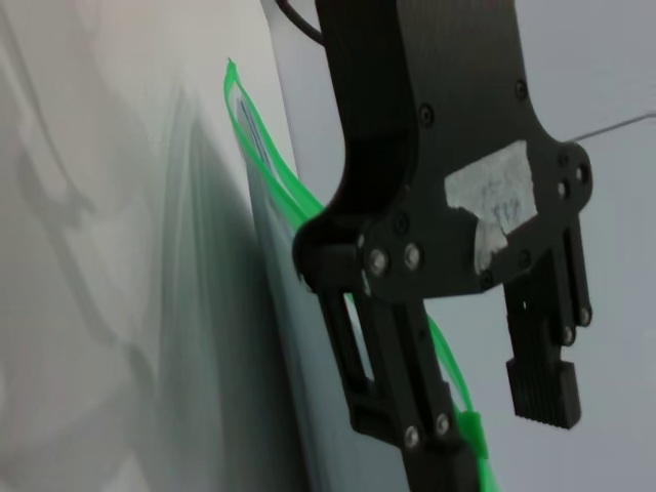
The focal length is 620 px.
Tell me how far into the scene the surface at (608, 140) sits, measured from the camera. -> The distance from the camera to the surface at (608, 140) comes out to 518 millimeters.
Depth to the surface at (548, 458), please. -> The z-distance from the camera to the surface at (548, 458) is 420 millimeters.
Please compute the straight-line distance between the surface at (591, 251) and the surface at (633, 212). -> Measured in 3D, the distance from the surface at (591, 251) to the surface at (633, 212) is 46 millimeters.
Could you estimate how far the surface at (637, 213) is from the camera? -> From where the picture was taken, the surface at (637, 213) is about 481 millimeters away.
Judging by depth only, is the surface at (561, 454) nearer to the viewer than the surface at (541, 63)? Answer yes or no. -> Yes.
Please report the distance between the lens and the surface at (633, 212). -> The surface at (633, 212) has a depth from the camera of 482 millimeters.
